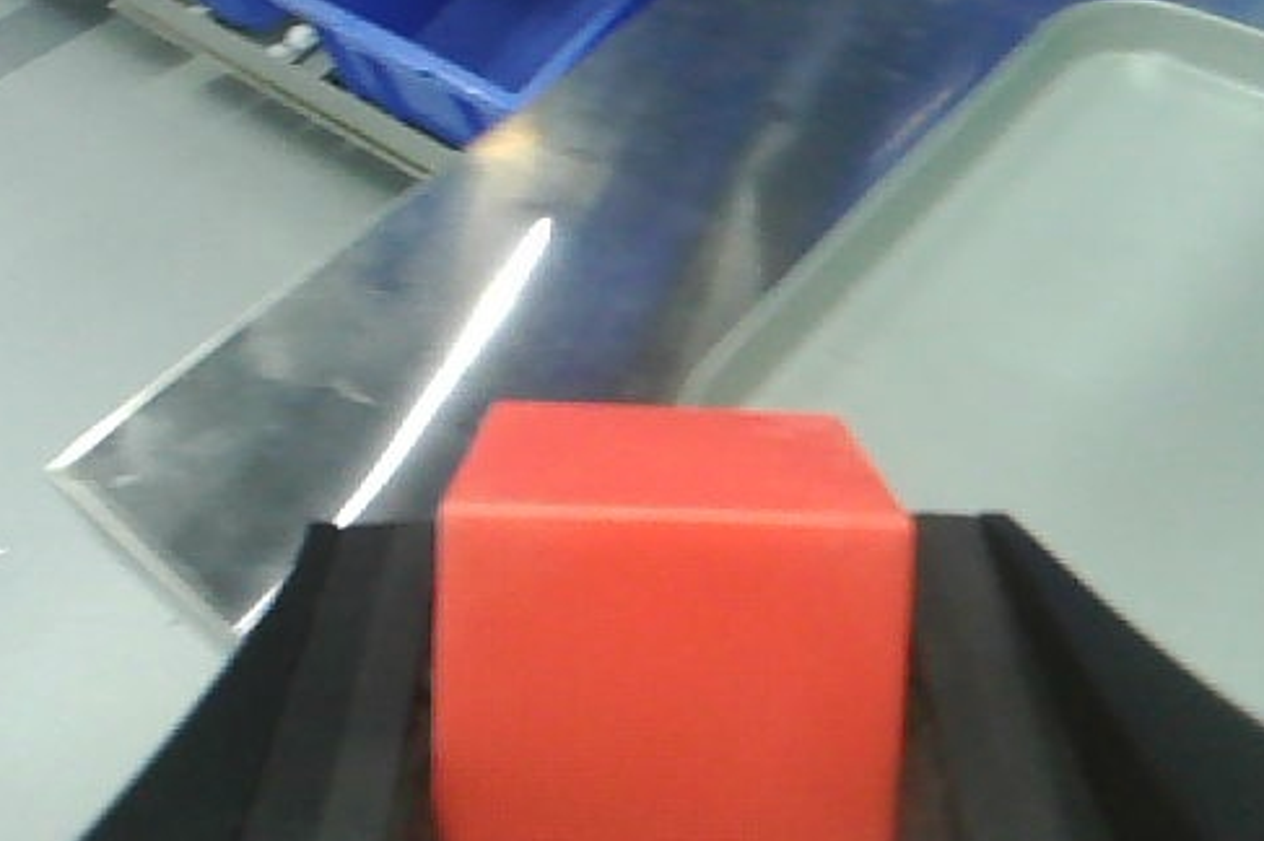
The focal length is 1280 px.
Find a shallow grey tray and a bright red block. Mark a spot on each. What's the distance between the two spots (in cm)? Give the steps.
Shallow grey tray: at (1177, 304), depth ≈ 35.2 cm
Bright red block: at (670, 652), depth ≈ 9.2 cm
Difference in the image plane ≈ 14.4 cm
Depth difference = 35.2 − 9.2 = 26.0 cm
Total distance = √(difference in the image plane² + depth difference²) = √(14.4² + 26.0²) = 29.7 cm
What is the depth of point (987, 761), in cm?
8.4
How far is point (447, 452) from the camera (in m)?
0.35
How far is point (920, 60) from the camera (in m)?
0.43
